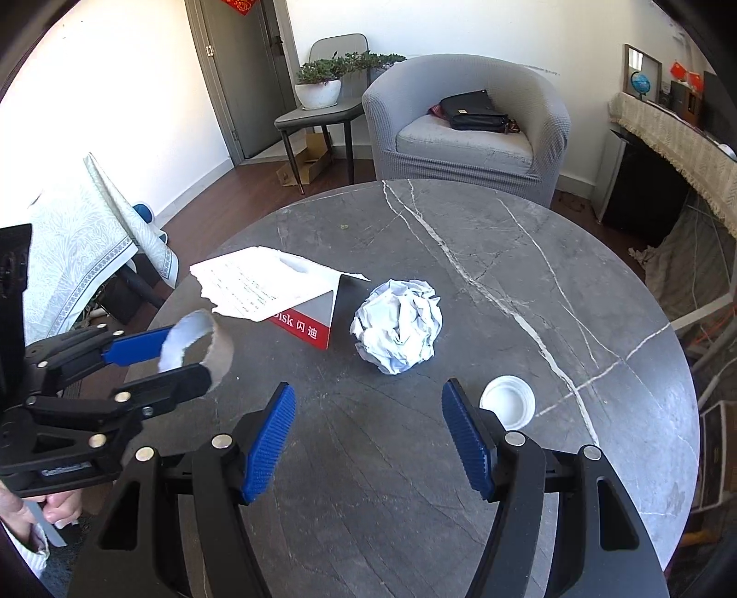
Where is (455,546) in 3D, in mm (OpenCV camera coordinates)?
(42, 114, 96)

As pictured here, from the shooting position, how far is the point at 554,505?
0.317ft

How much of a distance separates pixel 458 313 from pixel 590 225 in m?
1.365

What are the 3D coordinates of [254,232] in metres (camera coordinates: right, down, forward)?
(-0.120, -0.082, 0.272)

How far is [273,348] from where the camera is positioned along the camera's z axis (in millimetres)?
181

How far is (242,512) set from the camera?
115 mm

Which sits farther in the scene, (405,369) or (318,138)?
(318,138)

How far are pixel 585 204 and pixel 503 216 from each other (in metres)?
1.436

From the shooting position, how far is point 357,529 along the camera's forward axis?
10.8 cm

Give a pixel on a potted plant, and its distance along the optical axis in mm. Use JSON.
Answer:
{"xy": [322, 87], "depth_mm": 965}

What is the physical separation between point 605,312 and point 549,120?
0.772 metres

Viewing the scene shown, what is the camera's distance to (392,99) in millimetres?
771

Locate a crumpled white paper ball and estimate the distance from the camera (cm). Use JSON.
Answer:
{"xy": [398, 326], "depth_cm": 14.3}

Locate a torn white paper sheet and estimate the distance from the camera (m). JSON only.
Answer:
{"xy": [262, 287], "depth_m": 0.146}

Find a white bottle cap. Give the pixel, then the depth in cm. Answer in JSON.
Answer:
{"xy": [509, 398], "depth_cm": 13.6}

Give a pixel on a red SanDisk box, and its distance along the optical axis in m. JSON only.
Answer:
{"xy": [306, 329], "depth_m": 0.179}

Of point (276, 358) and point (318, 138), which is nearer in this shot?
point (276, 358)

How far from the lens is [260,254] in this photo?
0.177 meters

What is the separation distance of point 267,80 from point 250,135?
1.857 ft

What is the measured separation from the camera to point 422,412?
0.144 meters

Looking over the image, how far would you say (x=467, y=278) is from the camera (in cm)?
19.9

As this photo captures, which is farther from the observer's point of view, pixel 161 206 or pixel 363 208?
pixel 161 206

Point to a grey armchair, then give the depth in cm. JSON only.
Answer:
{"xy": [463, 147], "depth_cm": 77.4}
